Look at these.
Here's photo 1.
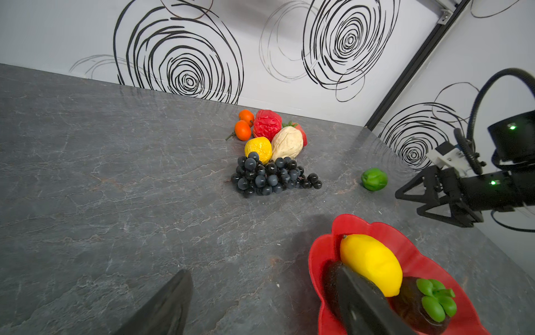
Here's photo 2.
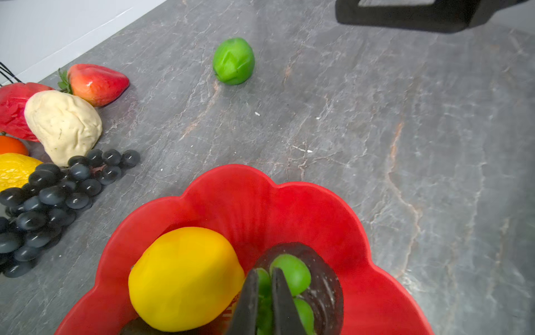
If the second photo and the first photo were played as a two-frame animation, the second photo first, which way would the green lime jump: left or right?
right
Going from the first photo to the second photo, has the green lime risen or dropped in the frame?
risen
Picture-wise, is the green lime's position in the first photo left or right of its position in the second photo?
right
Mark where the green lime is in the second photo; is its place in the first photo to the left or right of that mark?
right
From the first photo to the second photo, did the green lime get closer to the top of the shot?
yes
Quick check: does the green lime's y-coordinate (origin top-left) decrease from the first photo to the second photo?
yes
